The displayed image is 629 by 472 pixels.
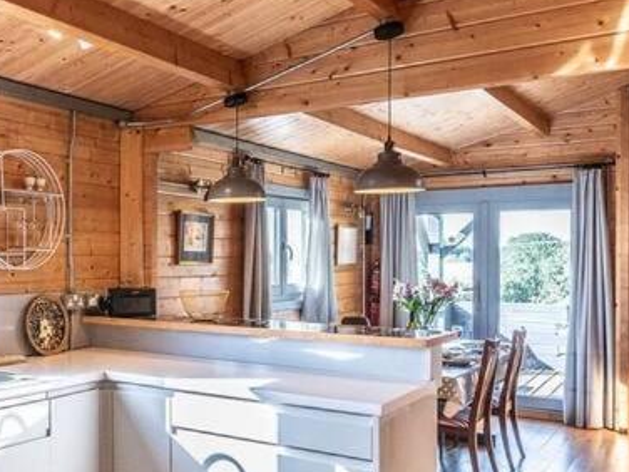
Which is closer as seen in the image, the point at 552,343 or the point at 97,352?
the point at 97,352

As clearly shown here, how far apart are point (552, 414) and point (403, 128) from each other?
292cm

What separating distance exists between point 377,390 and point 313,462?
1.21 ft

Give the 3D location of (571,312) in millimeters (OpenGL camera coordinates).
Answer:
(2128, -706, -7895)

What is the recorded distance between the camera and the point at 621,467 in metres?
6.18

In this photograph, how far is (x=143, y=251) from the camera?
15.2 ft

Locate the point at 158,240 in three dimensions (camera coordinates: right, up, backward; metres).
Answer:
(-0.95, -0.02, -5.06)

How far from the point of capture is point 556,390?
27.1 ft

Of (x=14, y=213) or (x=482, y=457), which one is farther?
(x=482, y=457)

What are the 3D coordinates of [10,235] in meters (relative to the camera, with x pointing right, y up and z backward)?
(-1.46, 0.02, -3.88)

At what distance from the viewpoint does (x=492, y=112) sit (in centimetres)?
741

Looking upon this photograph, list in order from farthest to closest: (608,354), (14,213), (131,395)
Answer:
1. (608,354)
2. (14,213)
3. (131,395)

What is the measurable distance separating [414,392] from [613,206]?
17.1 ft

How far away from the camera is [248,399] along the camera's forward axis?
9.91ft

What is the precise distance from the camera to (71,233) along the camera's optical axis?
4.29 metres

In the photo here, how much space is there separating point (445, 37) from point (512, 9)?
287 mm

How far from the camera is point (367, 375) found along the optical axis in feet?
11.5

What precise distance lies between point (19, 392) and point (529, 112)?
537 cm

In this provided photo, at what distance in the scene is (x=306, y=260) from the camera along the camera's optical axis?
755cm

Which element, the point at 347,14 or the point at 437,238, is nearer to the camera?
the point at 347,14

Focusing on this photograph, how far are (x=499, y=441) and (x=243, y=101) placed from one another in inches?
146

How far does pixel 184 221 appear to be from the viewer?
5.62 meters

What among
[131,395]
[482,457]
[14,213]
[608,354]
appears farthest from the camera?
[608,354]
